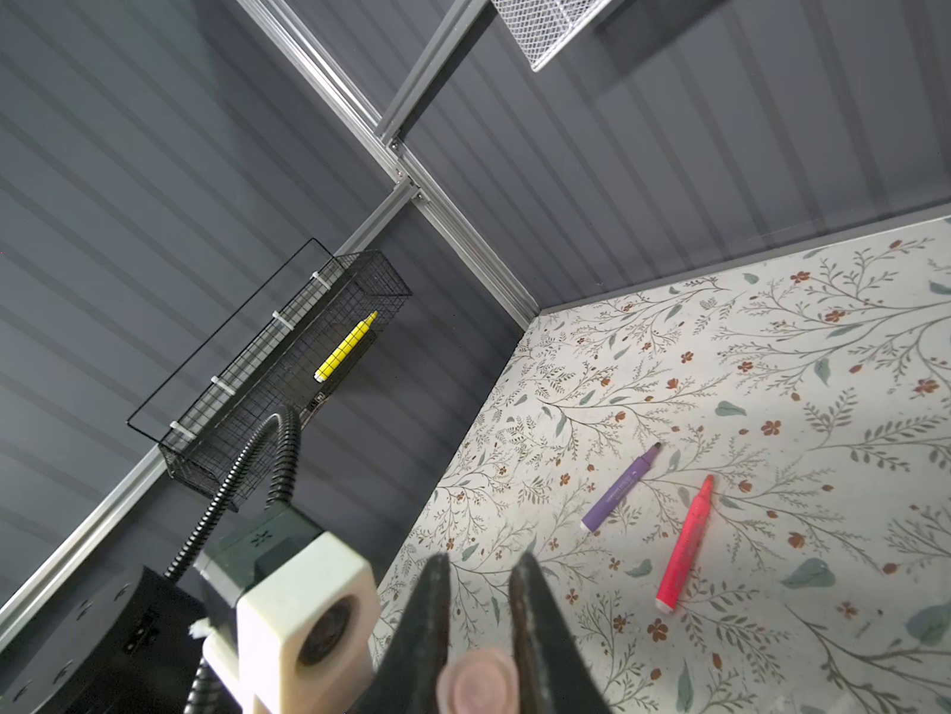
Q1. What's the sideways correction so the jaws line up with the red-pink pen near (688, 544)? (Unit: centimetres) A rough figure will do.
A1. 18 cm to the right

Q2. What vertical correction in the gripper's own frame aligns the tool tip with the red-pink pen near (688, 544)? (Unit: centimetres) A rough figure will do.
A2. 21 cm down

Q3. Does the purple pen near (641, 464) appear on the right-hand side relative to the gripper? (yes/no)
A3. Yes

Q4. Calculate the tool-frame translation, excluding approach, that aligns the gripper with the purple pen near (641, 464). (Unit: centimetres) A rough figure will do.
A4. 18 cm to the right, 22 cm down

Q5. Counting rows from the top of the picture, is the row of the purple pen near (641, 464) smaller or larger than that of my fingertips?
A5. Smaller

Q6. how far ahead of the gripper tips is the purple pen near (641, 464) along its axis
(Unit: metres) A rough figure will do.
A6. 0.27 m

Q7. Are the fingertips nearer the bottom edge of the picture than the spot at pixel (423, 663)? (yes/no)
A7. No

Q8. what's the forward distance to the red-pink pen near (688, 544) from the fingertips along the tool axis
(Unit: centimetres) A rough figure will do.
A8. 18 cm

